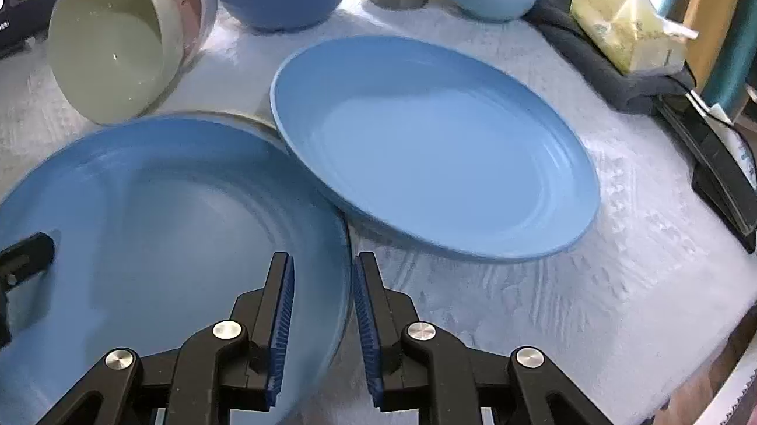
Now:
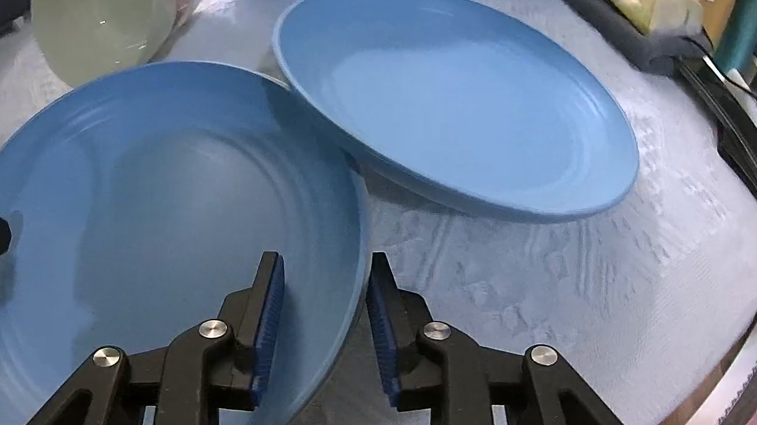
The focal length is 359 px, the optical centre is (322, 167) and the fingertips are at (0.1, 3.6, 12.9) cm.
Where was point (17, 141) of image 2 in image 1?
[44, 169]
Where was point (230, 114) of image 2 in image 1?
[227, 162]
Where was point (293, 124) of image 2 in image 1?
[284, 167]
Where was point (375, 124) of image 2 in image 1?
[356, 168]
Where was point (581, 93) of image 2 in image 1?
[552, 139]
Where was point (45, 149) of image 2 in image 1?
[68, 179]
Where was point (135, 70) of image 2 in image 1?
[150, 118]
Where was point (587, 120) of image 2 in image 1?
[556, 165]
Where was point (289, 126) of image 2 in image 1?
[281, 168]
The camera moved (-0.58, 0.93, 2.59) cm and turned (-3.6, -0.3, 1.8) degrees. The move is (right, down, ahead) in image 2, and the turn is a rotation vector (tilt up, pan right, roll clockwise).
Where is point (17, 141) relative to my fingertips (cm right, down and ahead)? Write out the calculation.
In image 1: (44, 169)
Lens distortion: too large to triangulate
Depth by eye ≈ 14.3 cm
Right of the camera ≈ -16.6 cm
Down from the camera ≈ -1.4 cm
From the fingertips = (right, down, depth) − fingertips = (-16.6, -1.4, 14.3) − (0.1, 3.6, 12.9) = (-16.7, -5.0, 1.4) cm
Would the fingertips close on that exact spot? no
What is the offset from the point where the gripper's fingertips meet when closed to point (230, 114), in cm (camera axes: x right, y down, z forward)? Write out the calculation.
In image 1: (227, 162)
Lens distortion: too large to triangulate
Depth by eye ≈ 17.2 cm
Right of the camera = (x − centre x) × depth / focal length = (230 − 322) × 17.2 / 359 = -4.4 cm
Down from the camera = (y − centre y) × depth / focal length = (114 − 167) × 17.2 / 359 = -2.5 cm
From the fingertips = (right, down, depth) − fingertips = (-4.4, -2.5, 17.2) − (0.1, 3.6, 12.9) = (-4.5, -6.1, 4.3) cm
Would the fingertips close on that exact spot? no
